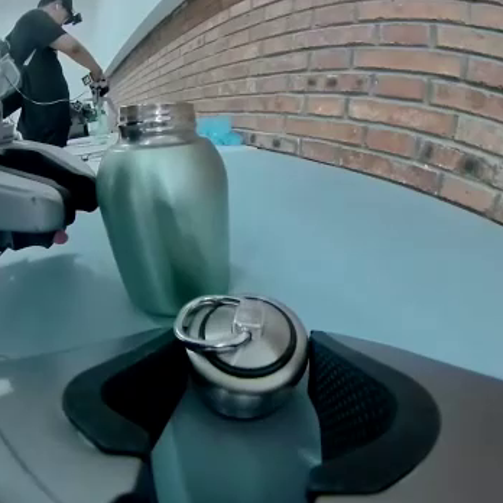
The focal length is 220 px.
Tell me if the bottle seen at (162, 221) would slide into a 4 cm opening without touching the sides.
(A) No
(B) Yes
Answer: A
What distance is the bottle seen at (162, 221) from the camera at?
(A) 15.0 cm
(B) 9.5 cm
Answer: B
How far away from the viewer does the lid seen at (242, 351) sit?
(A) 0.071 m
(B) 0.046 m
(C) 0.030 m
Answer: A
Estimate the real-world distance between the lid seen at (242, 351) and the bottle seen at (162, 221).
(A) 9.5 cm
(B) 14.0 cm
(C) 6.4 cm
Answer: C
